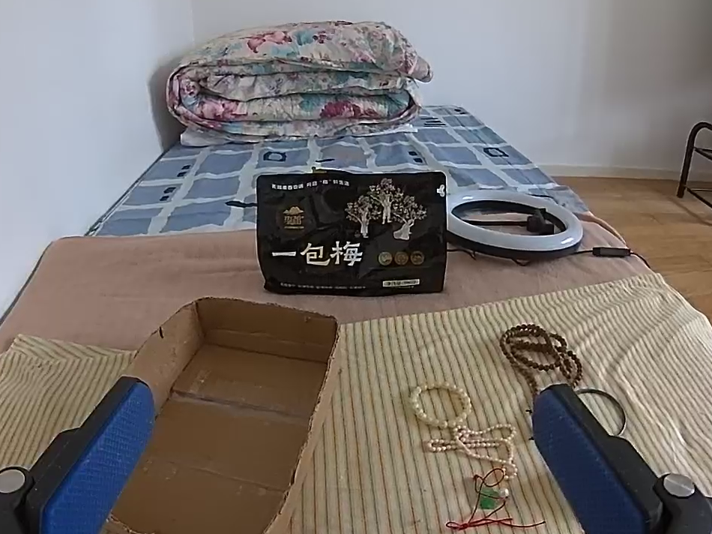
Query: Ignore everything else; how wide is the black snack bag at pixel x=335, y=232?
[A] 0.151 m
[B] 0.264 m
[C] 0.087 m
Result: A
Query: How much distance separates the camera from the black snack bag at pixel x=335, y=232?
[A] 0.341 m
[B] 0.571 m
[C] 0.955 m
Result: B
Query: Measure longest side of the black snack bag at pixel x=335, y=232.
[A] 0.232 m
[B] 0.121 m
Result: A
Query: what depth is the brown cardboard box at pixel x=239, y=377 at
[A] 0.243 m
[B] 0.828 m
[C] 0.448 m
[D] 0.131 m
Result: C
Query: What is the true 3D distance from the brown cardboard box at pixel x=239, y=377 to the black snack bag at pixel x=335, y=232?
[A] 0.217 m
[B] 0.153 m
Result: A
